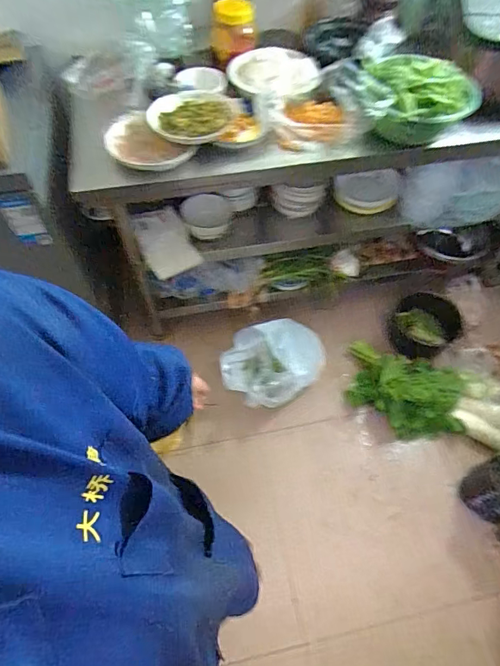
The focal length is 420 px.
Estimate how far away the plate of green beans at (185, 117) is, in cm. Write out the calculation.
Opposite edges: (146, 115), (235, 115)
Real size ≈ 20.2 cm
Size in the image = 235 - 146 = 89 px
Depth = focal length * real size / size in the image = 420 * 20.2 / 89 = 95.3 cm
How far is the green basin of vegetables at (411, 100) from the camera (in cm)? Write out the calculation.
Opposite edges: (359, 100), (481, 100)
Real size ≈ 28.8 cm
Size in the image = 481 - 359 = 122 px
Depth = focal length * real size / size in the image = 420 * 28.8 / 122 = 99.1 cm
